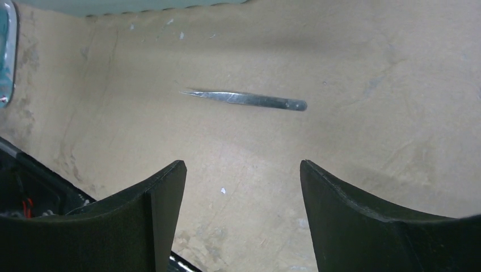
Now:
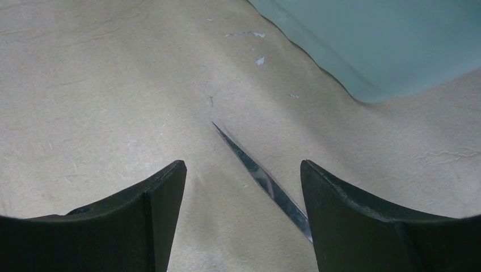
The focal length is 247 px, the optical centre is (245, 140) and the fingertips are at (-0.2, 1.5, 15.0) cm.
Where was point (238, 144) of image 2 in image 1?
[206, 91]
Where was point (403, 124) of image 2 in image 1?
out of view
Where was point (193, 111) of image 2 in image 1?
[172, 96]
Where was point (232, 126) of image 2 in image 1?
[195, 85]
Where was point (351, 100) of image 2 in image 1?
[244, 4]
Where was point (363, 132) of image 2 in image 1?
[265, 17]
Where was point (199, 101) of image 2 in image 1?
[171, 87]
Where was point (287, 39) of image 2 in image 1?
[184, 8]
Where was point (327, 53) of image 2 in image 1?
out of view
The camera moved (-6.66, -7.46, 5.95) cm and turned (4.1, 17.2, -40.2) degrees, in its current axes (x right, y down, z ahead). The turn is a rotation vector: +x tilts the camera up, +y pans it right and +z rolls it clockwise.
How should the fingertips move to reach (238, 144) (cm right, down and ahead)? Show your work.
Same point in image 1: (206, 91)
Lens distortion: small
Corrected for the turn = (206, 91) rotated by (-4.1, -17.2, 40.2) degrees = (171, 65)
Parallax in y = 65 - 144 = -79 px
Pixels from centre = 65 - 140 = -75 px
Depth = (focal length * move down - pixels from centre * move ahead) / parallax = (247 * (-7.46) - (-75) * 5.95) / (-79) = (-1842.62 - (-446.25)) / (-79) = -1396.37 / (-79) = 17.7 cm
Right of the camera = (x - centre x) * depth / focal length = (238 - 245) * 17.7 / 247 = -0.5 cm
Down from the camera = (y - centre y) * depth / focal length = (144 - 140) * 17.7 / 247 = 0.3 cm
Offset = (right, down, depth) - fingertips = (-0.5, 0.3, 17.7) - (-0.2, 1.5, 15.0) = (-0.3, -1.2, 2.7) cm
Is that point where the fingertips would close? no
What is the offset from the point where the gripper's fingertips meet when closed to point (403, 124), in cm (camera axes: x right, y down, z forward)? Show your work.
Same point in image 1: out of view, so can't triangulate
Depth ≈ 17.3 cm
Right of the camera = (x - centre x) * depth / focal length = (403 - 245) * 17.3 / 247 = 11.1 cm
Down from the camera = (y - centre y) * depth / focal length = (124 - 140) * 17.3 / 247 = -1.1 cm
Offset = (right, down, depth) - fingertips = (11.1, -1.1, 17.3) - (-0.2, 1.5, 15.0) = (11.3, -2.6, 2.3) cm
Is that point where the fingertips would close? no
